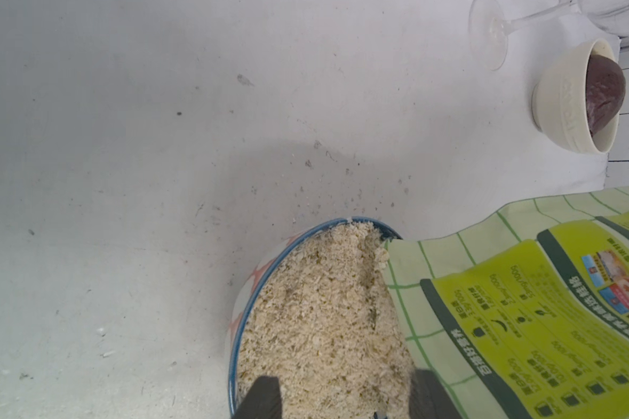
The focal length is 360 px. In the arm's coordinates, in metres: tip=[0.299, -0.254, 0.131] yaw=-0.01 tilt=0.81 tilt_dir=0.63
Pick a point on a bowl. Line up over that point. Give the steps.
Bowl: at (557, 99)
Spot straight below the gripper: (182, 286)
Gap right in the picture ≈ 0.354 m
Gap up in the picture ≈ 0.123 m
Picture right, in the arm's axes = (cos(yaw), sin(yaw)) = (cos(-0.01), sin(-0.01)) = (1.000, -0.010)
Picture up, in the arm's axes = (-sin(yaw), cos(yaw)) = (0.010, 1.000)
Move = gap right · picture right + gap up · picture up = 0.354 · (1.000, -0.010) + 0.123 · (0.010, 1.000) = (0.355, 0.119) m
New position = tip + move = (0.299, -0.254) + (0.355, 0.119) = (0.654, -0.135) m
Distance to move = √(0.355² + 0.119²) = 0.374 m
Already lined up (within 0.02 m)? 0.374 ≥ 0.02, so no
